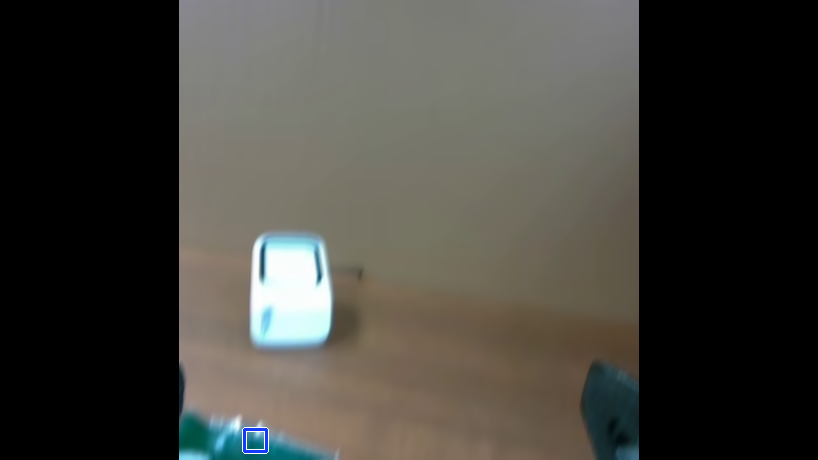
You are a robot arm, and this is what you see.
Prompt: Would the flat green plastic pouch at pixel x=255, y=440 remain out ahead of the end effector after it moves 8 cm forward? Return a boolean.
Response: True

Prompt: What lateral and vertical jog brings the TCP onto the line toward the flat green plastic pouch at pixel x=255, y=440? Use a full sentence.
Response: 10.5 cm to the left and 22.4 cm down should do it.

